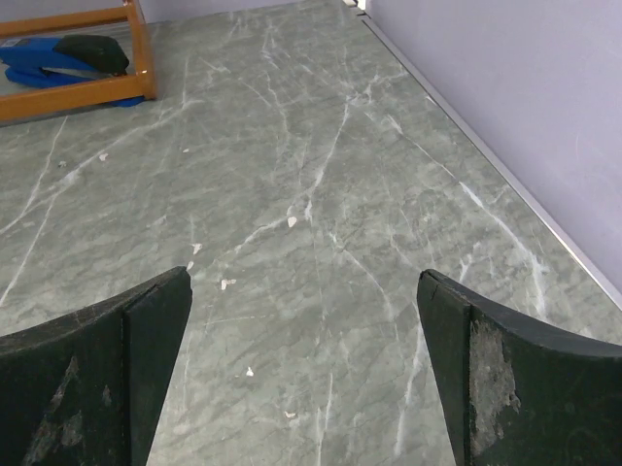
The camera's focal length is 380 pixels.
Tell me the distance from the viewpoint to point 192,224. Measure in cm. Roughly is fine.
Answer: 31
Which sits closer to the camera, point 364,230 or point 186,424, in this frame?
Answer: point 186,424
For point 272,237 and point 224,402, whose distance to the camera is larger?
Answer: point 272,237
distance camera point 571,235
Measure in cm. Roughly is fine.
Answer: 34
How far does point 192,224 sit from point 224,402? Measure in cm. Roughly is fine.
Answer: 14
